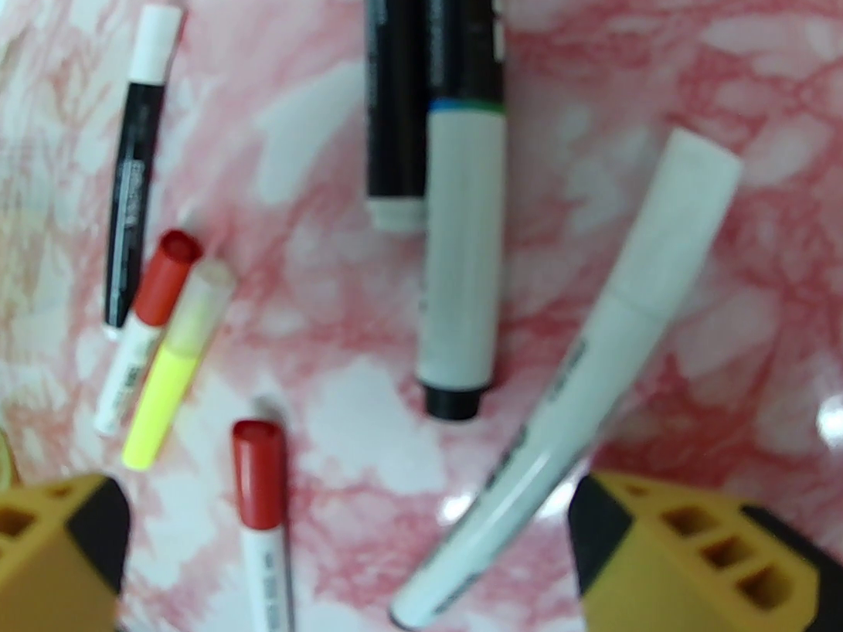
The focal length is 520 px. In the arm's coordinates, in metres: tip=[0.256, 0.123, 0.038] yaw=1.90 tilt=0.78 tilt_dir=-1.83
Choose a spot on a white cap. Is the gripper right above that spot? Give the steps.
White cap: pixel (681, 216)
Going straight down, the gripper lands at: (459, 453)
Offset right in the picture: about 0.050 m
Offset up in the picture: about 0.057 m
Picture right, in the arm's axes = (cos(yaw), sin(yaw)) = (cos(1.90), sin(1.90)) = (-0.323, 0.946)
Picture up, in the arm's axes = (-sin(yaw), cos(yaw)) = (-0.946, -0.323)
Move = offset right * picture right + offset up * picture up = 0.050 * (-0.323, 0.946) + 0.057 * (-0.946, -0.323) = (-0.070, 0.029) m
New position = tip + move = (0.256, 0.123) + (-0.070, 0.029) = (0.186, 0.152) m
Distance to move = sqrt((-0.070)^2 + 0.029^2) = 0.076 m
Lined up (within 0.02 m)? 0.076 >= 0.02, so no
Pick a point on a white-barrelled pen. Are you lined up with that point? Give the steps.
White-barrelled pen: pixel (565, 416)
Going straight down, the gripper lands at: (459, 453)
Offset right in the picture: about 0.030 m
Offset up in the picture: about 0.020 m
Picture right, in the arm's axes = (cos(yaw), sin(yaw)) = (cos(1.90), sin(1.90)) = (-0.323, 0.946)
Picture up, in the arm's axes = (-sin(yaw), cos(yaw)) = (-0.946, -0.323)
Move = offset right * picture right + offset up * picture up = 0.030 * (-0.323, 0.946) + 0.020 * (-0.946, -0.323) = (-0.029, 0.022) m
New position = tip + move = (0.256, 0.123) + (-0.029, 0.022) = (0.227, 0.145) m
Distance to move = sqrt((-0.029)^2 + 0.022^2) = 0.036 m
Lined up (within 0.02 m)? 0.036 >= 0.02, so no
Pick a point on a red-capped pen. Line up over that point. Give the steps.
Red-capped pen: pixel (260, 479)
Going straight down, the gripper lands at: (459, 453)
Offset right in the picture: about -0.063 m
Offset up in the picture: about -0.024 m
Picture right, in the arm's axes = (cos(yaw), sin(yaw)) = (cos(1.90), sin(1.90)) = (-0.323, 0.946)
Picture up, in the arm's axes = (-sin(yaw), cos(yaw)) = (-0.946, -0.323)
Move = offset right * picture right + offset up * picture up = -0.063 * (-0.323, 0.946) + (-0.024) * (-0.946, -0.323) = (0.043, -0.052) m
New position = tip + move = (0.256, 0.123) + (0.043, -0.052) = (0.299, 0.071) m
Distance to move = sqrt(0.043^2 + (-0.052)^2) = 0.067 m
Lined up before moving (within 0.02 m)? 0.067 >= 0.02, so no
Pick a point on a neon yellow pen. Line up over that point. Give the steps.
Neon yellow pen: pixel (171, 371)
Going straight down, the gripper lands at: (459, 453)
Offset right in the picture: about -0.112 m
Offset up in the picture: about 0.003 m
Picture right, in the arm's axes = (cos(yaw), sin(yaw)) = (cos(1.90), sin(1.90)) = (-0.323, 0.946)
Picture up, in the arm's axes = (-sin(yaw), cos(yaw)) = (-0.946, -0.323)
Move = offset right * picture right + offset up * picture up = -0.112 * (-0.323, 0.946) + 0.003 * (-0.946, -0.323) = (0.033, -0.107) m
New position = tip + move = (0.256, 0.123) + (0.033, -0.107) = (0.289, 0.016) m
Distance to move = sqrt(0.033^2 + (-0.107)^2) = 0.112 m
Lined up before moving (within 0.02 m)? 0.112 >= 0.02, so no
